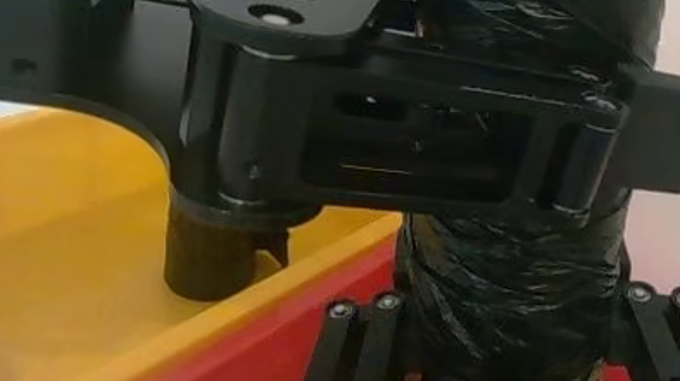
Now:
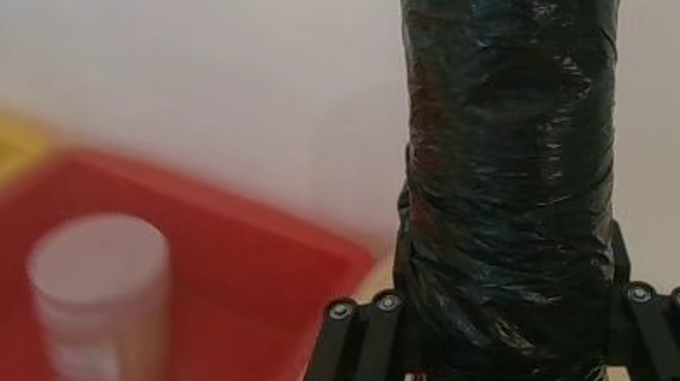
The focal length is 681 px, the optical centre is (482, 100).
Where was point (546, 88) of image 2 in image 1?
moved
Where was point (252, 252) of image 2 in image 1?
hidden
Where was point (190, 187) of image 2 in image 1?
hidden
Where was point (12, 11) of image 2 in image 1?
hidden
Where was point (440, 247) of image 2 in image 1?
on the gripper
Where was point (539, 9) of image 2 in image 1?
moved
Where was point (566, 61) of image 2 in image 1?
moved
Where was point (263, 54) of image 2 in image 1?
out of view
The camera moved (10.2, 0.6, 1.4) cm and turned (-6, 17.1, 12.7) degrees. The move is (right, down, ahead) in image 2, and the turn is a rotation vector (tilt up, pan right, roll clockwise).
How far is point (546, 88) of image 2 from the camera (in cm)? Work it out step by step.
Match in image 1: it moved, so can't triangulate
Depth by eye ≈ 11.5 cm
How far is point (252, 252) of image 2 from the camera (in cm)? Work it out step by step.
Match in image 1: hidden, so can't triangulate
Depth by eye ≈ 33.3 cm
